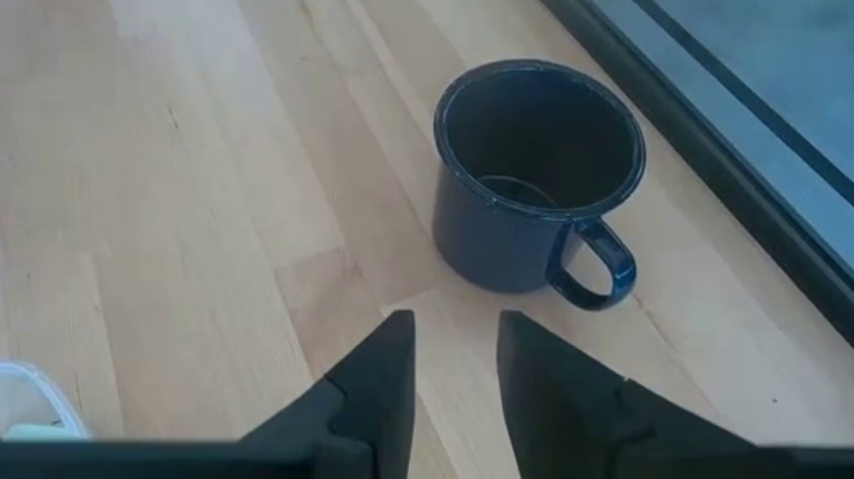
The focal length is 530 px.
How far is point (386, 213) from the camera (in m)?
0.34
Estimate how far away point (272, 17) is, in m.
0.42
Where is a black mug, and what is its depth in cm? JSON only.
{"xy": [537, 172], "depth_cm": 32.9}
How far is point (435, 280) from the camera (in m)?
0.31
